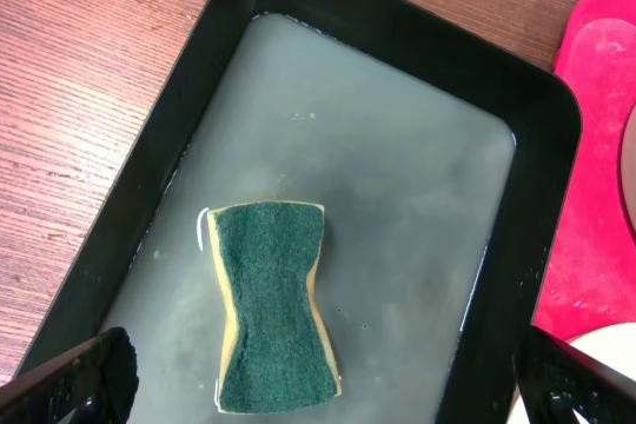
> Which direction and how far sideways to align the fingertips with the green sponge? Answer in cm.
1.8 cm to the left
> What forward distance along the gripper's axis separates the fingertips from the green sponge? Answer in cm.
4.2 cm
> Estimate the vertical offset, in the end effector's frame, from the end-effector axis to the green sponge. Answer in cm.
5.9 cm down
